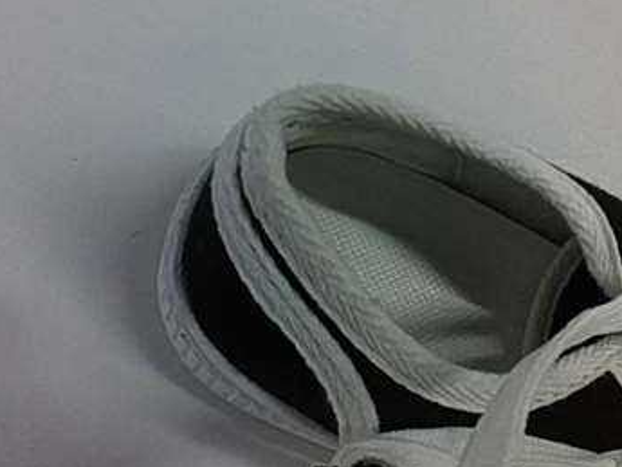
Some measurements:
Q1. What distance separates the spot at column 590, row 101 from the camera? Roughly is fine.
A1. Roughly 8 in

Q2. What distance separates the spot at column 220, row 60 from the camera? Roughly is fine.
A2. Roughly 8 in

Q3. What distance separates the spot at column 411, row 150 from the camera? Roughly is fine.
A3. Roughly 5 in

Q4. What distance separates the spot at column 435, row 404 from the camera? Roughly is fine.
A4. Roughly 4 in

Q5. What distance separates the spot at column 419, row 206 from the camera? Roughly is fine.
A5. Roughly 6 in

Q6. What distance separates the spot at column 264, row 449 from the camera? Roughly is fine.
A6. Roughly 6 in

